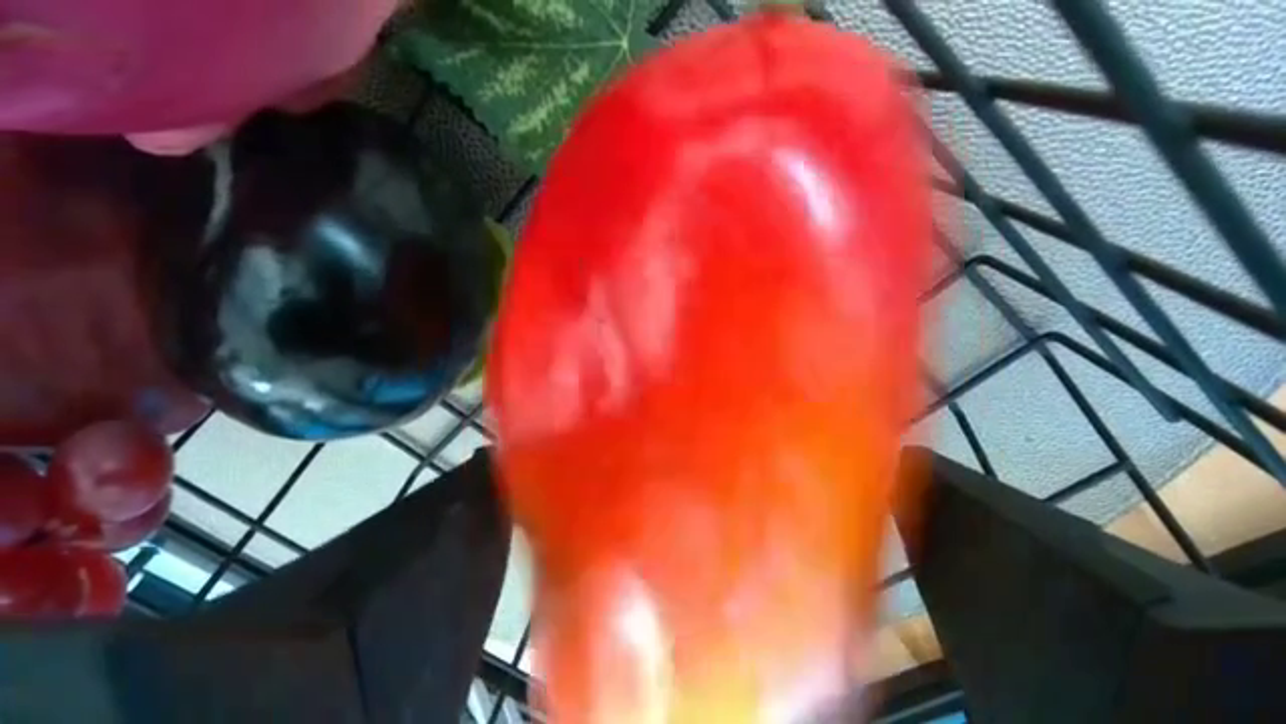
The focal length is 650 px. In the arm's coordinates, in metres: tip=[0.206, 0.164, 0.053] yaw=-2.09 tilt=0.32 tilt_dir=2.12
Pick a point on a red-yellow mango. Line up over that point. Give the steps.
Red-yellow mango: pixel (702, 383)
Going straight down, the gripper lands at: (702, 470)
Gap right in the image ≈ 0.000 m
Gap up in the image ≈ 0.029 m
Image right, in the arm's axes = (cos(yaw), sin(yaw)) = (cos(-2.09), sin(-2.09)) = (-0.496, -0.868)
Image up, in the arm's axes = (-sin(yaw), cos(yaw)) = (0.868, -0.496)
Move = gap right · image right + gap up · image up = 0.000 · (-0.496, -0.868) + 0.029 · (0.868, -0.496) = (0.025, -0.014) m
Goal = tip + move = (0.206, 0.164) + (0.025, -0.014) = (0.231, 0.150) m
Distance to move = √(0.025² + (-0.014)²) = 0.029 m
Already lined up (within 0.02 m)? 0.029 ≥ 0.02, so no
